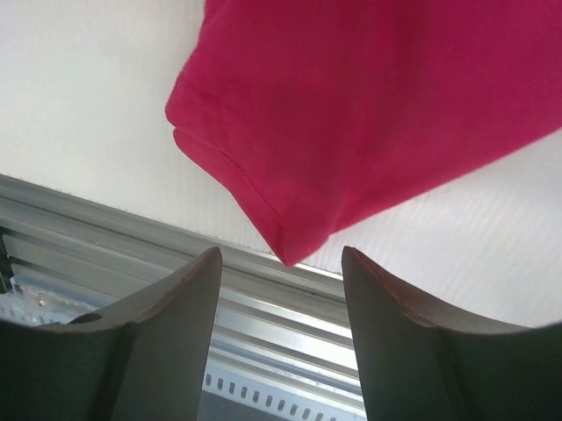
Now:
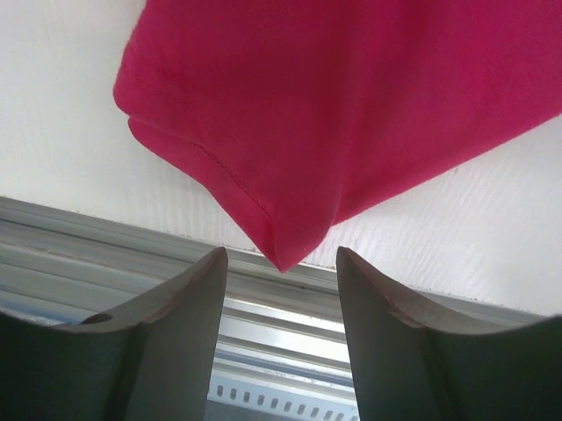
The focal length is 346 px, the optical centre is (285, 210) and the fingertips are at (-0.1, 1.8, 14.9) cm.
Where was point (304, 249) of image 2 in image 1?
[309, 251]
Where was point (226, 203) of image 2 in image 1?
[246, 207]
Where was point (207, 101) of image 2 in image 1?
[235, 119]
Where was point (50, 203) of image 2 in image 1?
[105, 201]
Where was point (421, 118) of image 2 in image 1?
[414, 141]
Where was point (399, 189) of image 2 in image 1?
[394, 202]
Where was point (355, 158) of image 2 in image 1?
[355, 174]
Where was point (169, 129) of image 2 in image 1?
[205, 139]
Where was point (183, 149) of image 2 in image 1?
[214, 157]
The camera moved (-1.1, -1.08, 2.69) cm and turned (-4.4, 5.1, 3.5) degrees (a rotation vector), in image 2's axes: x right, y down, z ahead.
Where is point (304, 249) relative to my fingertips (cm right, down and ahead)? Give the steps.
Same point in image 1: (309, 251)
Lens distortion: small
Corrected for the turn = (309, 251) rotated by (4.4, -5.1, -3.5) degrees = (280, 224)
Shift in y = 224 − 249 = -25 px
Pixels from centre = 224 − 210 = 14 px
Depth = (focal length × move down − pixels from centre × move ahead) / shift = (346 × (-1.08) − 14 × 2.69) / (-25) = (-373.68 − 37.66) / (-25) = -411.34 / (-25) = 16.5 cm
Right of the camera = (x − centre x) × depth / focal length = (304 − 285) × 16.5 / 346 = 0.9 cm
Down from the camera = (y − centre y) × depth / focal length = (249 − 210) × 16.5 / 346 = 1.9 cm
Offset = (right, down, depth) − fingertips = (0.9, 1.9, 16.5) − (-0.1, 1.8, 14.9) = (1.0, 0.1, 1.6) cm
Is that point where the fingertips would close? maybe
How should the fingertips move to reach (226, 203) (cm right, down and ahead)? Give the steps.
Same point in image 1: (246, 207)
Lens distortion: small
Corrected for the turn = (246, 207) rotated by (4.4, -5.1, -3.5) degrees = (213, 184)
Shift in y = 184 − 203 = -19 px
Pixels from centre = 184 − 210 = -26 px
Depth = (focal length × move down − pixels from centre × move ahead) / shift = (346 × (-1.08) − (-26) × 2.69) / (-19) = (-373.68 − (-69.94)) / (-19) = -303.74 / (-19) = 16.0 cm
Right of the camera = (x − centre x) × depth / focal length = (226 − 285) × 16.0 / 346 = -2.7 cm
Down from the camera = (y − centre y) × depth / focal length = (203 − 210) × 16.0 / 346 = -0.3 cm
Offset = (right, down, depth) − fingertips = (-2.7, -0.3, 16.0) − (-0.1, 1.8, 14.9) = (-2.6, -2.1, 1.1) cm
Is that point where the fingertips would close? no
